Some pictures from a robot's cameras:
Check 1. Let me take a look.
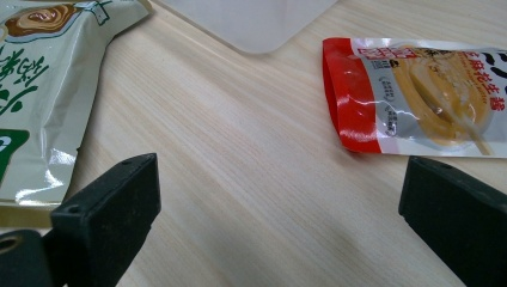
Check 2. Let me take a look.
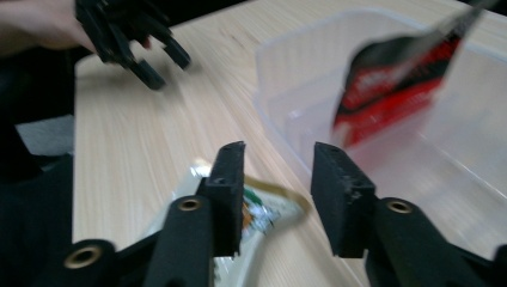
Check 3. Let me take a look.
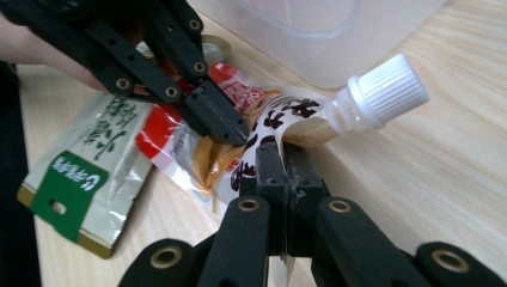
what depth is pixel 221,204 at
14.7 cm
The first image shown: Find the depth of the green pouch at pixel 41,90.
14.6 cm
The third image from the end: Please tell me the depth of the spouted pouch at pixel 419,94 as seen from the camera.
14.2 cm
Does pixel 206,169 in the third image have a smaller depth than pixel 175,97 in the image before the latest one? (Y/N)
Y
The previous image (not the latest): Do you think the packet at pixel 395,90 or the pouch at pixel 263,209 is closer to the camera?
The packet
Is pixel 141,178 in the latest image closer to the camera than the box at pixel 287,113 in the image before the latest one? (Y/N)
Y
